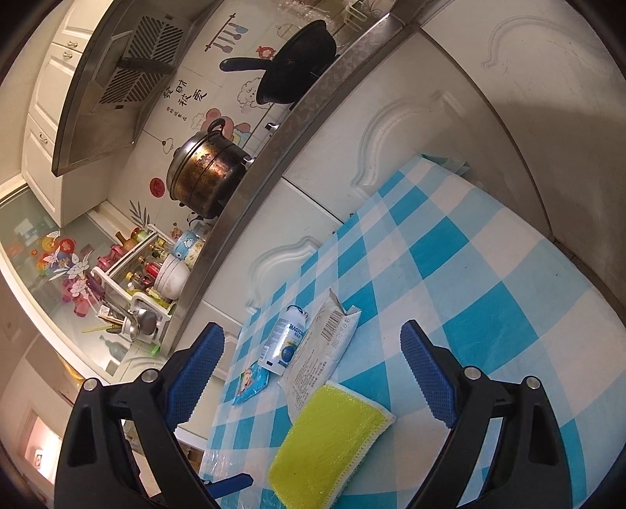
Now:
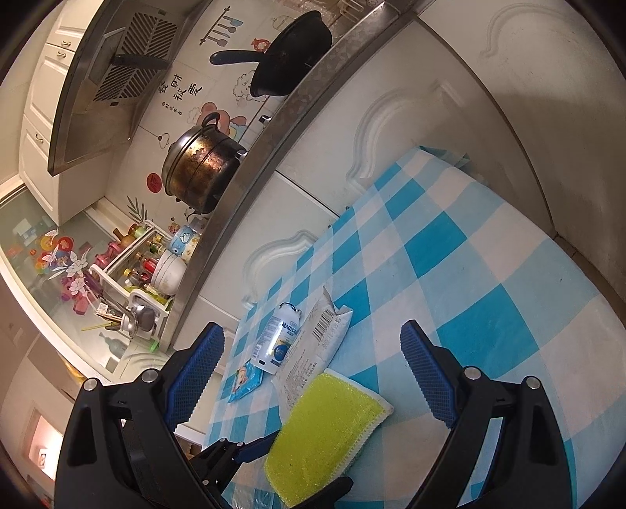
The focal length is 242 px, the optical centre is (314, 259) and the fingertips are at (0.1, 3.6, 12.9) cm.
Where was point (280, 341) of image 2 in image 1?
[287, 343]
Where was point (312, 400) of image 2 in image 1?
[315, 408]
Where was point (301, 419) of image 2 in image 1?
[305, 426]
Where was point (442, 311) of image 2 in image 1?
[447, 308]
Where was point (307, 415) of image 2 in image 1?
[312, 422]
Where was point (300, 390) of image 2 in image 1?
[310, 390]
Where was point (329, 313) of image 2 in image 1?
[337, 313]
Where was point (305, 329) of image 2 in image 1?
[312, 330]
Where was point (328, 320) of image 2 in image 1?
[337, 320]
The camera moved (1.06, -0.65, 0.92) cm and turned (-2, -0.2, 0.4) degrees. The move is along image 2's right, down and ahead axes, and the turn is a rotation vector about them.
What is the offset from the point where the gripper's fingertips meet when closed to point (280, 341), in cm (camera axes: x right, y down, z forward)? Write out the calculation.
In image 1: (287, 343)
Lens distortion: small
Without the rotation = (287, 343) rotated by (2, 0.2, -0.4) degrees = (289, 334)
Disparity in x = 289 − 280 = 9 px, too small to triangulate
Depth by eye ≈ 29.4 cm
Right of the camera ≈ -4.4 cm
Down from the camera ≈ 10.6 cm
From the fingertips = (right, down, depth) − fingertips = (-4.4, 10.6, 29.4) − (0.1, 3.6, 12.9) = (-4.5, 7.0, 16.5) cm
Between the fingers? no
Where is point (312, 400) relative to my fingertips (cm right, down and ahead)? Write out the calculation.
In image 1: (315, 408)
Lens distortion: too large to triangulate
Depth by eye ≈ 17.6 cm
Right of the camera ≈ -0.2 cm
Down from the camera ≈ 11.7 cm
From the fingertips = (right, down, depth) − fingertips = (-0.2, 11.7, 17.6) − (0.1, 3.6, 12.9) = (-0.3, 8.1, 4.7) cm
Between the fingers? no
